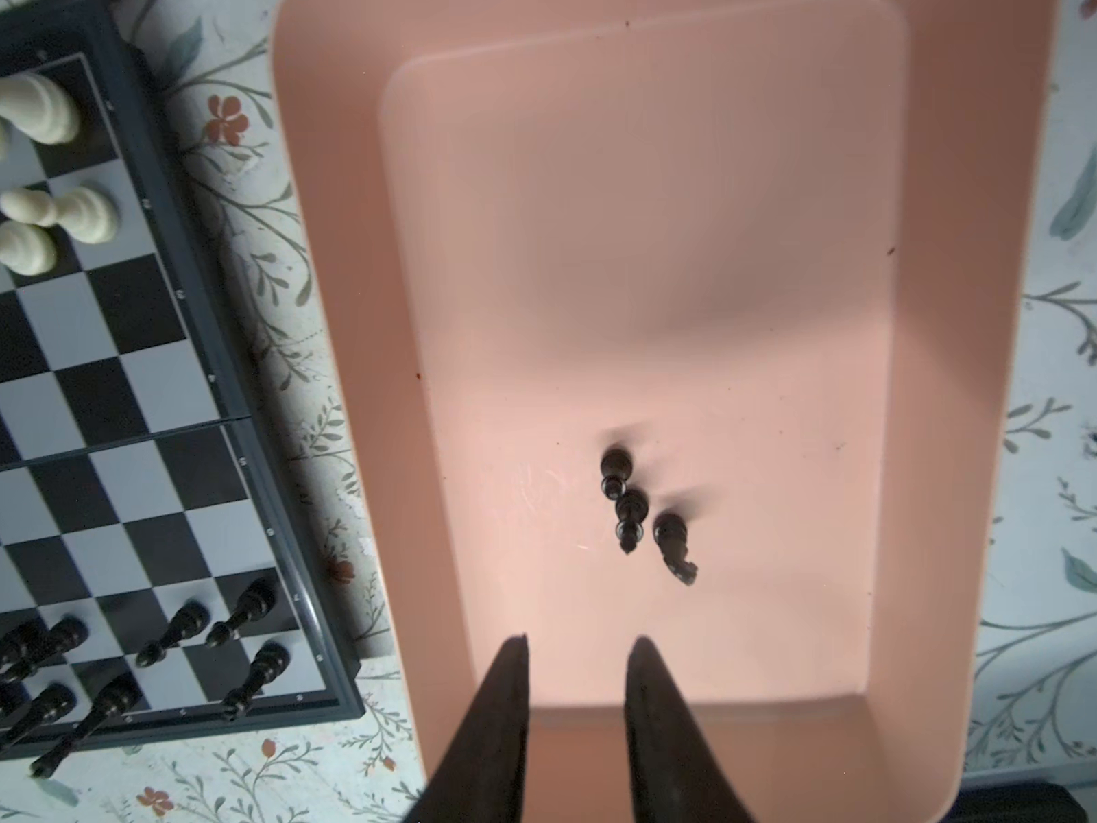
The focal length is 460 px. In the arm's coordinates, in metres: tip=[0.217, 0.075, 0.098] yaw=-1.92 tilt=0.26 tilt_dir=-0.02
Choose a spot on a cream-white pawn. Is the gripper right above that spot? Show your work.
Cream-white pawn: at (79, 210)
Spot straight below the gripper: (593, 487)
Gap right in the picture ≈ -0.156 m
Gap up in the picture ≈ 0.091 m
Picture right, in the arm's axes = (cos(yaw), sin(yaw)) = (cos(-1.92), sin(-1.92)) = (-0.342, -0.940)
Picture up, in the arm's axes = (-sin(yaw), cos(yaw)) = (0.940, -0.342)
Move = gap right × picture right + gap up × picture up = -0.156 × (-0.342, -0.940) + 0.091 × (0.940, -0.342) = (0.139, 0.116) m
New position = tip + move = (0.217, 0.075) + (0.139, 0.116) = (0.356, 0.191) m
Length of the move = √(0.139² + 0.116²) = 0.181 m
Lined up (within 0.02 m)? 0.181 ≥ 0.02, so no
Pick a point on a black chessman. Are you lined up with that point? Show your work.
Black chessman: at (271, 661)
Spot straight below the gripper: (593, 487)
Gap right in the picture ≈ -0.126 m
Gap up in the picture ≈ -0.066 m
Picture right, in the arm's axes = (cos(yaw), sin(yaw)) = (cos(-1.92), sin(-1.92)) = (-0.342, -0.940)
Picture up, in the arm's axes = (-sin(yaw), cos(yaw)) = (0.940, -0.342)
Move = gap right × picture right + gap up × picture up = -0.126 × (-0.342, -0.940) + (-0.066) × (0.940, -0.342) = (-0.019, 0.141) m
New position = tip + move = (0.217, 0.075) + (-0.019, 0.141) = (0.198, 0.216) m
Length of the move = √((-0.019)² + 0.141²) = 0.142 m
Lined up (within 0.02 m)? 0.142 ≥ 0.02, so no
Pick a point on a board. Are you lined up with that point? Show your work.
Board: at (120, 504)
Spot straight below the gripper: (593, 487)
Gap right in the picture ≈ -0.178 m
Gap up in the picture ≈ -0.005 m
Picture right, in the arm's axes = (cos(yaw), sin(yaw)) = (cos(-1.92), sin(-1.92)) = (-0.342, -0.940)
Picture up, in the arm's axes = (-sin(yaw), cos(yaw)) = (0.940, -0.342)
Move = gap right × picture right + gap up × picture up = -0.178 × (-0.342, -0.940) + (-0.005) × (0.940, -0.342) = (0.056, 0.169) m
New position = tip + move = (0.217, 0.075) + (0.056, 0.169) = (0.273, 0.244) m
Length of the move = √(0.056² + 0.169²) = 0.178 m
Lined up (within 0.02 m)? 0.178 ≥ 0.02, so no
